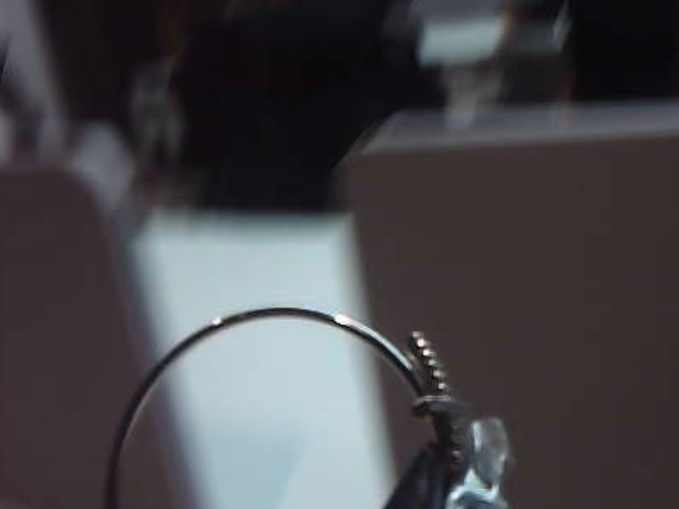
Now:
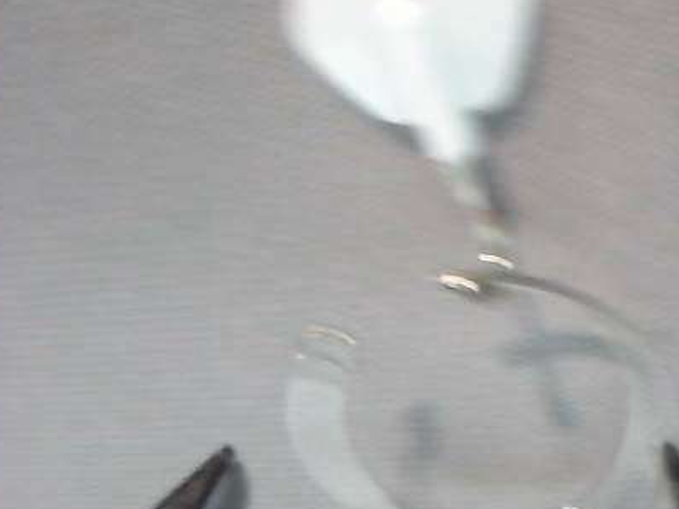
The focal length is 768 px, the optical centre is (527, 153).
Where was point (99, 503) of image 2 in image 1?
out of view
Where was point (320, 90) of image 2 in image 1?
out of view
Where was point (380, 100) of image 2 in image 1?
out of view
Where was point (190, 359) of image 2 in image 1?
out of view
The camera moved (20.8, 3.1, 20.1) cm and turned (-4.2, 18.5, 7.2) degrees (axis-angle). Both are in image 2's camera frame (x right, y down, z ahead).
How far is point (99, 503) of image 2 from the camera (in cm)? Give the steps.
In image 1: out of view, so can't triangulate
Depth ≈ 14.5 cm
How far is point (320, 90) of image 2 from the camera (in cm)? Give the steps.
In image 1: out of view, so can't triangulate
Depth ≈ 10.9 cm
